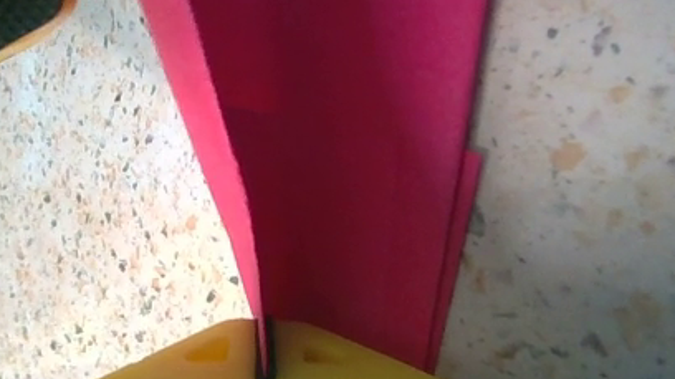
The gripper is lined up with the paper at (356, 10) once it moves 1.2 cm to the right and 4.6 cm up.
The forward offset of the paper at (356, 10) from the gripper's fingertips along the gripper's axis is 1.7 cm.
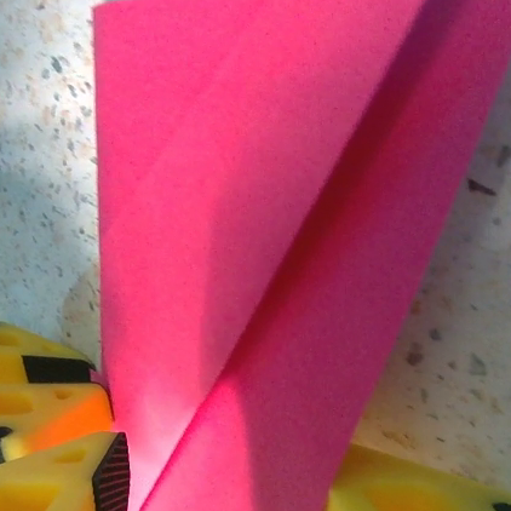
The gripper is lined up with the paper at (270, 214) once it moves 1.2 cm to the right and 4.4 cm up.
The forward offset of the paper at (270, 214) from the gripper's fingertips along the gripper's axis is 1.7 cm.
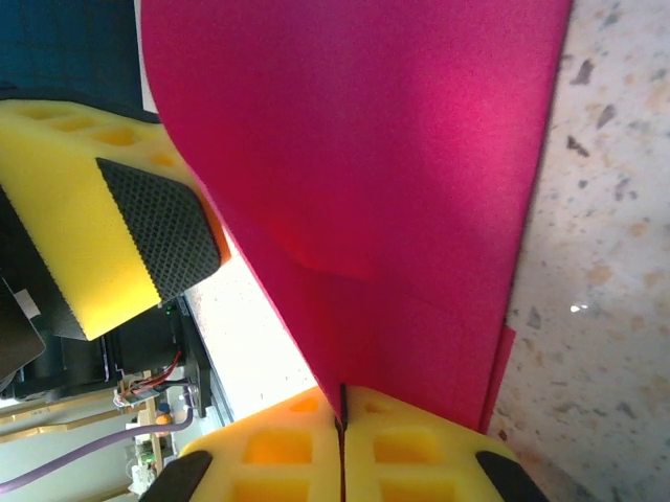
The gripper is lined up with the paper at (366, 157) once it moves 0.5 cm to the right and 5.3 cm up.
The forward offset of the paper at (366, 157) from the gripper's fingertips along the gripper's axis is 1.8 cm.
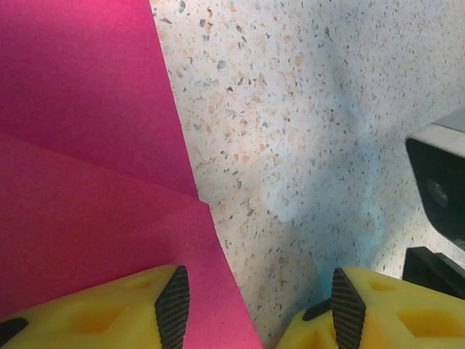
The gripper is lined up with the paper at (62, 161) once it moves 4.0 cm to the left and 3.8 cm up.
